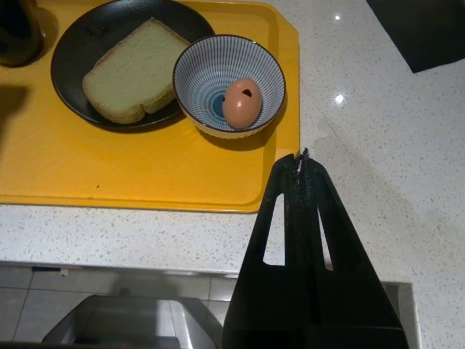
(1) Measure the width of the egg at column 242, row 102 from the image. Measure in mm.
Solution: 40 millimeters.
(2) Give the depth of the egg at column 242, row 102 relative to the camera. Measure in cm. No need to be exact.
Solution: 34 centimeters.
